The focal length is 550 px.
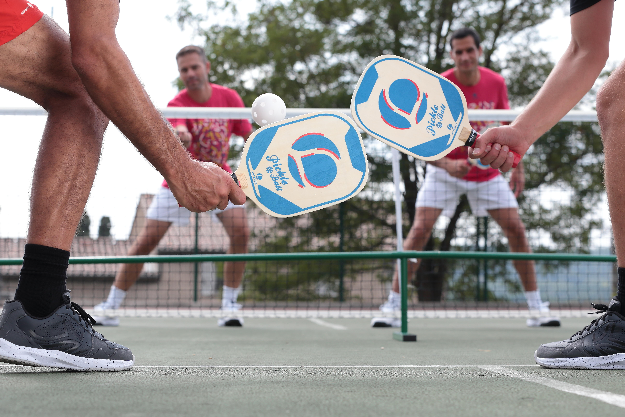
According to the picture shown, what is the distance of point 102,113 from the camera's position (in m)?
2.04

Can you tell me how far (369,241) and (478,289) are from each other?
2403mm

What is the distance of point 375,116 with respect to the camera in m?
2.20

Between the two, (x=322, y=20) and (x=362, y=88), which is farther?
(x=322, y=20)

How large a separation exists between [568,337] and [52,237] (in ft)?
10.6

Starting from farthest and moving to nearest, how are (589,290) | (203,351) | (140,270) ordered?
(589,290) > (140,270) > (203,351)

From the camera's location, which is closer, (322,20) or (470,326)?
(470,326)

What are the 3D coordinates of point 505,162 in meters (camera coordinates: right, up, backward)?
(0.77, 0.18, -2.17)

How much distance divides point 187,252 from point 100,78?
7.21 meters

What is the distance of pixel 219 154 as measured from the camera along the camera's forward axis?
4.66m

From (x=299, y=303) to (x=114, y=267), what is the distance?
5324mm

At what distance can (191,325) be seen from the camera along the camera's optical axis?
4797mm

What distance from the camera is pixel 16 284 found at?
12.5m

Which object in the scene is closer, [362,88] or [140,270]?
[362,88]

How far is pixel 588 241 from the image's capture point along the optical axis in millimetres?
10688

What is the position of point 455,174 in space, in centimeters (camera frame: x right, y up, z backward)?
(118, 28, -452)

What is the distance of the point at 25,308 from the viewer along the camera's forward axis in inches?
72.2

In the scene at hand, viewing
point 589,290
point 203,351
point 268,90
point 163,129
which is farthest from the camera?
point 268,90

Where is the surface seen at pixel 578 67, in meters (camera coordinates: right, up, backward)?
(1.12, 0.59, -2.29)

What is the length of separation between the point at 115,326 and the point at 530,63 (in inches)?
542

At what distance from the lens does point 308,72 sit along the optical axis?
52.0 ft

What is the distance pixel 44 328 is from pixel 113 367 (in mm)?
275

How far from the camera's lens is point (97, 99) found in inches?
66.4
